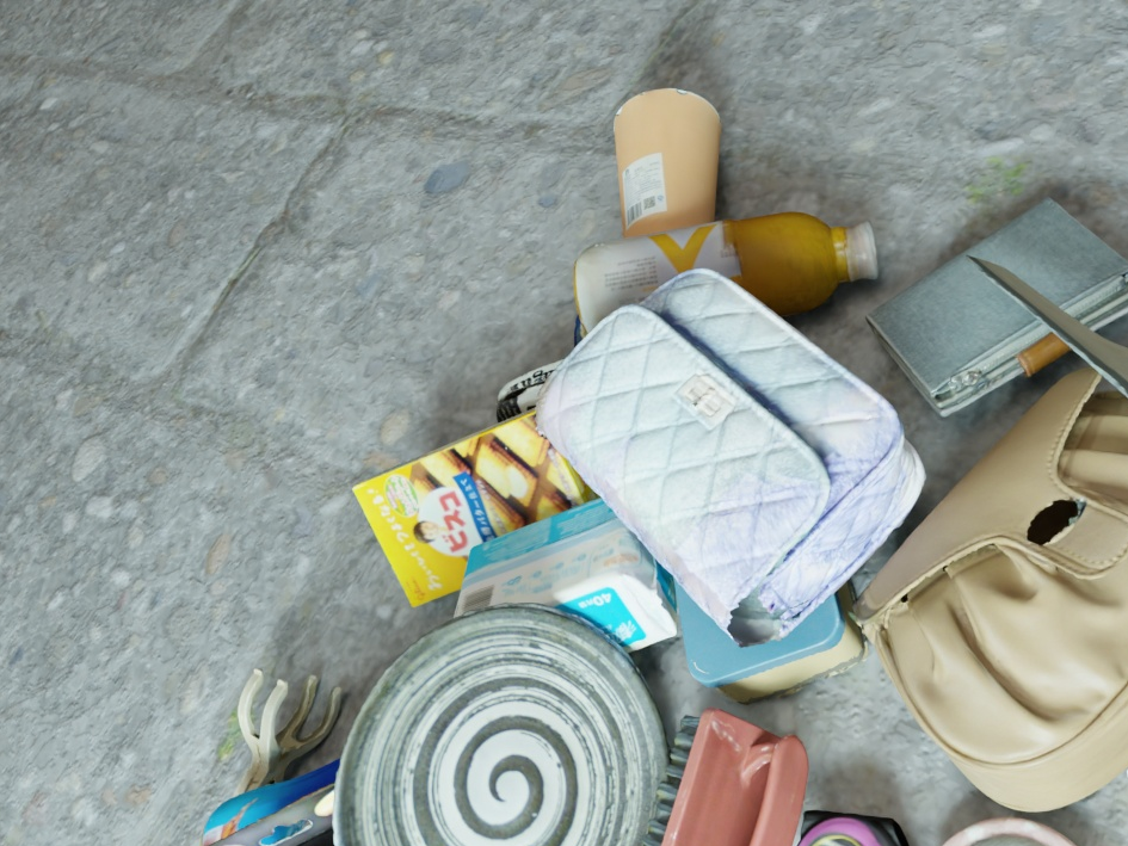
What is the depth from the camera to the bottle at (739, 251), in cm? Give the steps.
Edge pixels: (574, 284), (878, 255)
Actual size across the line of sight ≈ 19.3 cm
Size in the image = √((878 − 574)² + (284 − 255)²) = 305 px
Focal length ≈ 1100 px
Distance = focal length × actual size ÷ size in the image = 1100 × 19.3 ÷ 305 = 69.6 cm
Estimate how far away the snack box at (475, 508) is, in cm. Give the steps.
Edge pixels: (382, 551), (564, 458)
Actual size across the line of sight ≈ 12.8 cm
Size in the image = √((564 − 382)² + (551 − 458)²) = 204 px
Distance = focal length × actual size ÷ size in the image = 1100 × 12.8 ÷ 204 = 69.0 cm
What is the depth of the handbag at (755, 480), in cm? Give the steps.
Edge pixels: (607, 315), (860, 568)
Actual size across the line of sight ≈ 18.5 cm
Size in the image = √((860 − 607)² + (568 − 315)²) = 358 px
Distance = focal length × actual size ÷ size in the image = 1100 × 18.5 ÷ 358 = 56.8 cm
